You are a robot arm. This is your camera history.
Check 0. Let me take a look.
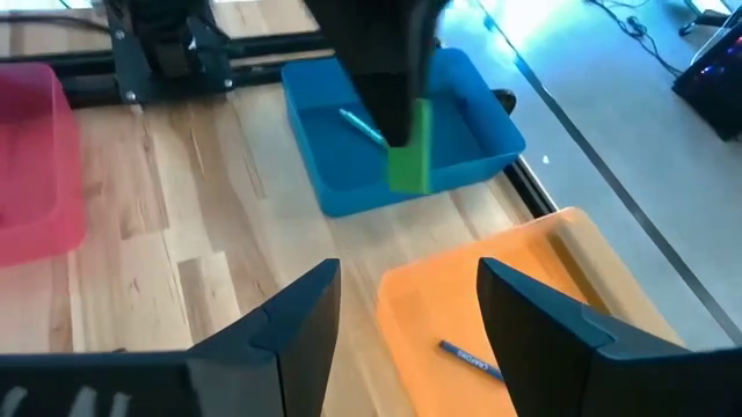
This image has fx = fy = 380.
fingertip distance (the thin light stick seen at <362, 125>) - 40.0 cm
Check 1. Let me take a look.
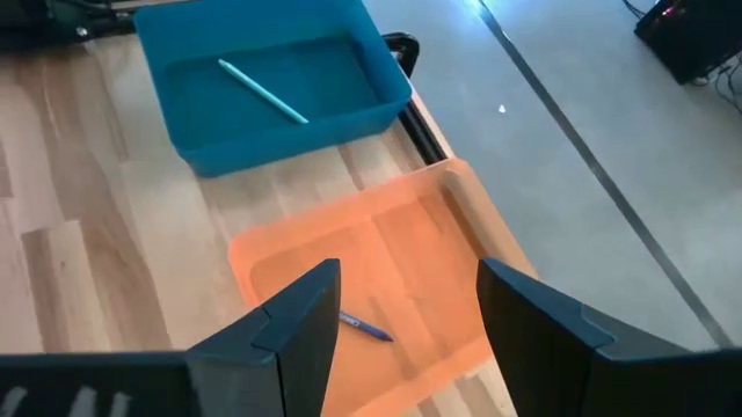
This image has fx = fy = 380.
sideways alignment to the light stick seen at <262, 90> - left 15.1 cm
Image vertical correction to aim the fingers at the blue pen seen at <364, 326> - down
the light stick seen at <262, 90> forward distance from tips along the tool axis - 37.5 cm
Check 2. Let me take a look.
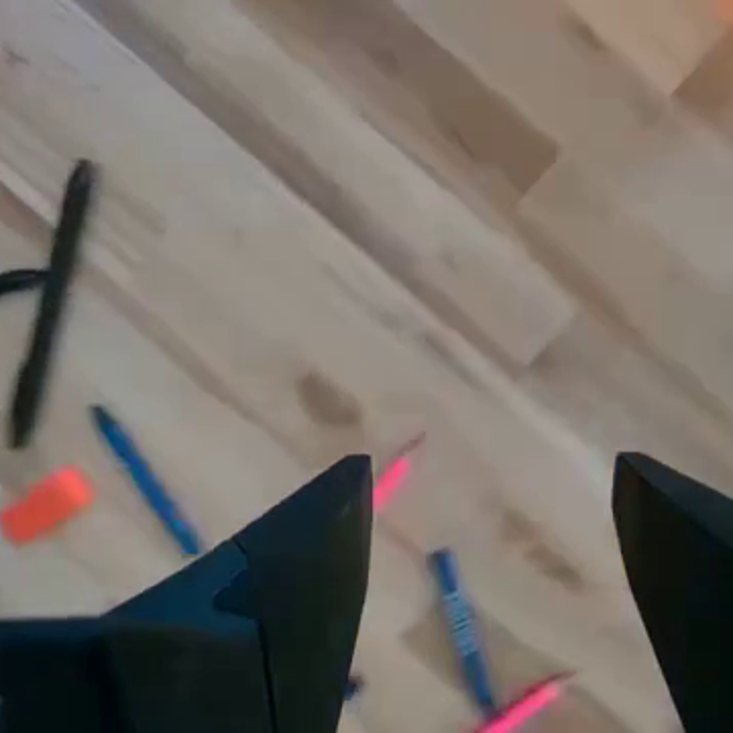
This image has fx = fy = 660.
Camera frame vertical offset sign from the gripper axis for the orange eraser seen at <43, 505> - down
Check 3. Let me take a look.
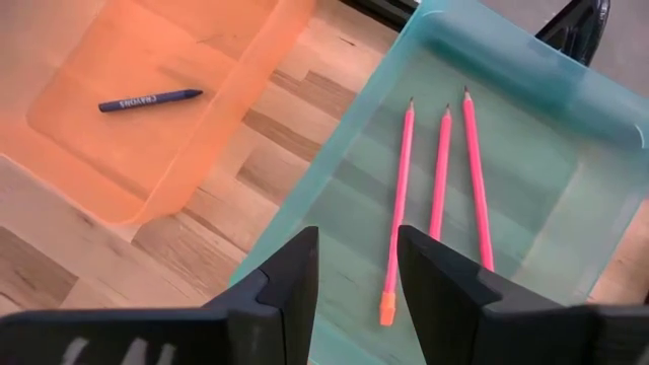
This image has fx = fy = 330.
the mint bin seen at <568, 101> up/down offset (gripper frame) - up 2.6 cm
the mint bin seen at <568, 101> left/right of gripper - right
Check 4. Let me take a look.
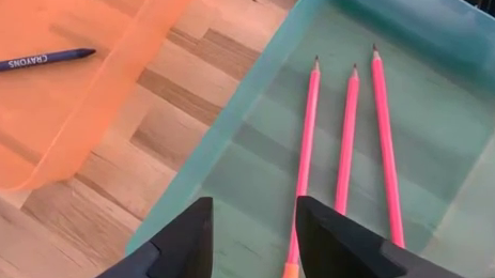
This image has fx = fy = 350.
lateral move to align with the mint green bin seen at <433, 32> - right 14.2 cm
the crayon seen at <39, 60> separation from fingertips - 25.6 cm
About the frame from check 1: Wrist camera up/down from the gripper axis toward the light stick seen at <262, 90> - up
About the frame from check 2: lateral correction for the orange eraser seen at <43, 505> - left
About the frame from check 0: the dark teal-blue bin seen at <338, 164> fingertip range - 36.4 cm
